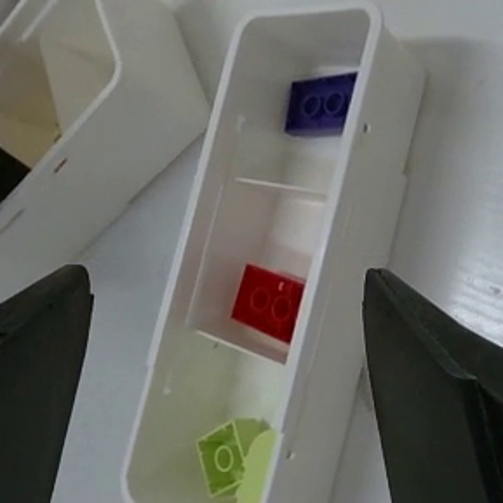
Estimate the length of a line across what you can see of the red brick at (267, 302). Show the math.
Real span ≈ 3.2 cm
Edges: (259, 331), (277, 273)
Span in pixels = √((277 − 259)² + (331 − 273)²) = 61 px
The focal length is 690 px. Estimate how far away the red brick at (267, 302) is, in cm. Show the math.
Depth = focal length × real span ÷ span in pixels = 690 × 3.2 ÷ 61 = 36.2 cm
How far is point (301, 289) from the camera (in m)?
0.350
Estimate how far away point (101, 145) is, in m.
0.440
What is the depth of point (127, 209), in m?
0.512
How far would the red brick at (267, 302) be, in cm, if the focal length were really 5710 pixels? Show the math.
Depth = focal length × real span ÷ span in pixels = 5710 × 3.2 ÷ 61 = 299.5 cm
